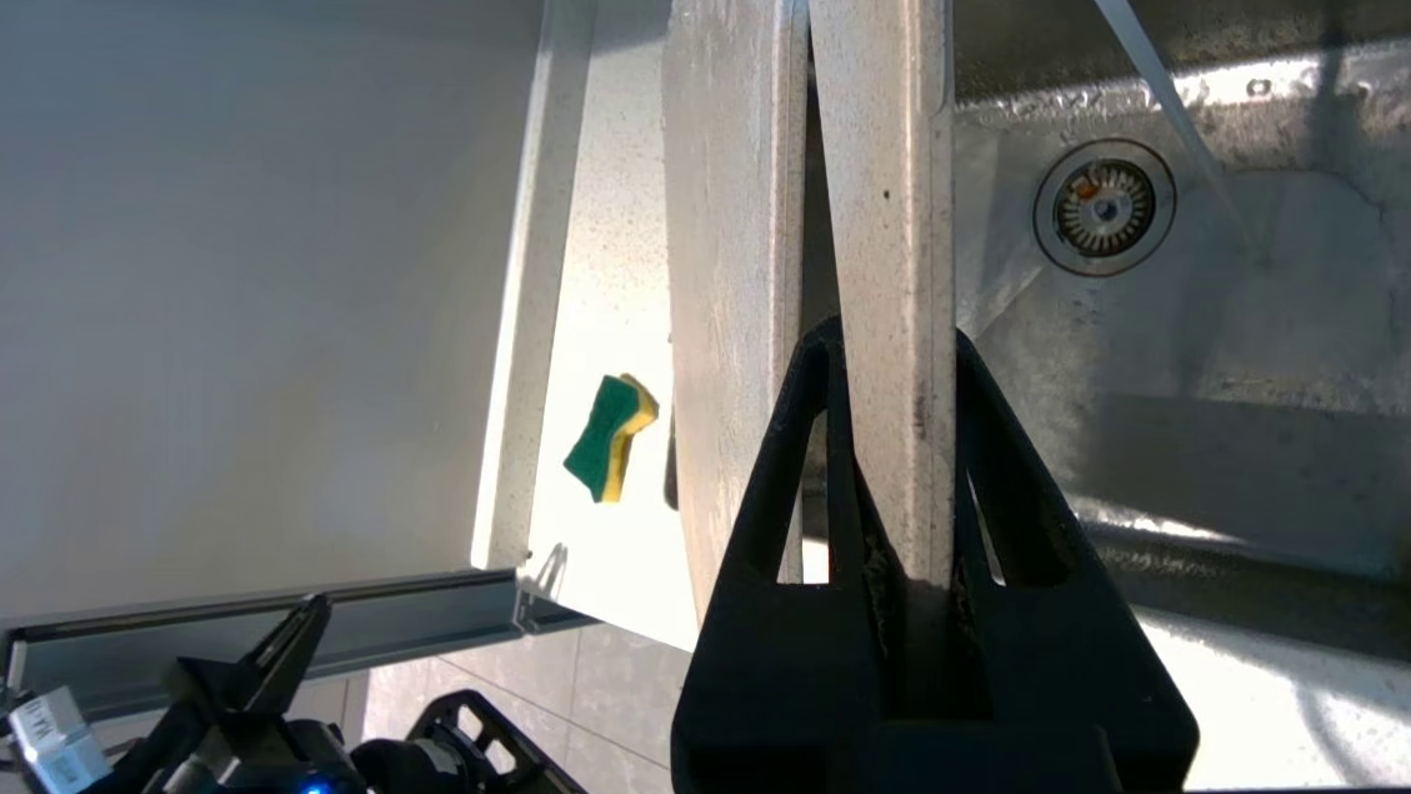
In image pixels, stepping by dx = x of the sponge minus x of the round drain moves you which way, right or left?
(A) right (B) left
=> (B) left
Suppose the image were accidentally flipped horizontally. Would the round drain then show up to the left or right of the sponge?
(A) left (B) right
=> (A) left
Scanning upward from the bottom edge of the image, which of the round drain or the sponge do you hit first?
(A) the sponge (B) the round drain
=> (A) the sponge
